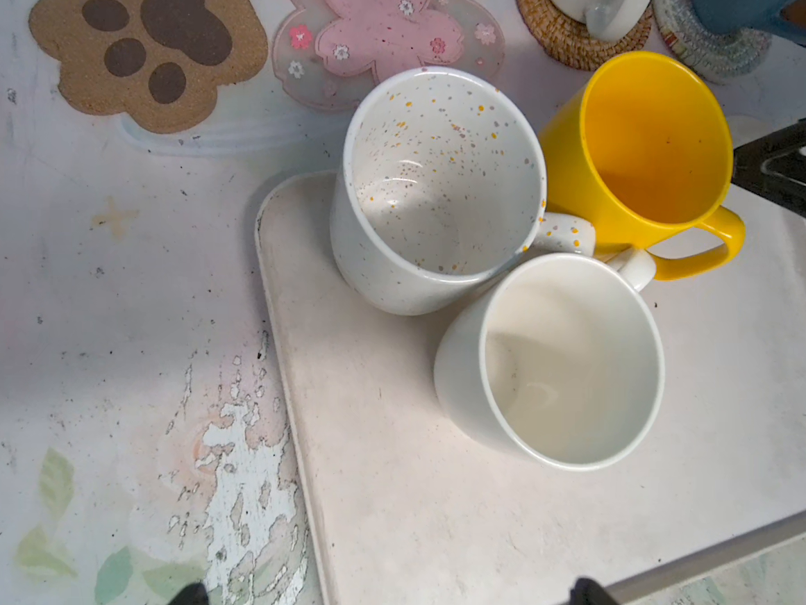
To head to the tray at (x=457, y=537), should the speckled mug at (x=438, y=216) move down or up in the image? down
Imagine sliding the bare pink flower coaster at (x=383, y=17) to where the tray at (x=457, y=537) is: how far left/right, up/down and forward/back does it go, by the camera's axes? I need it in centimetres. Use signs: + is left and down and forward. -4.3, 30.1, -3.8
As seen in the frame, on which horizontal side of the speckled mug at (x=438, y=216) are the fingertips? left
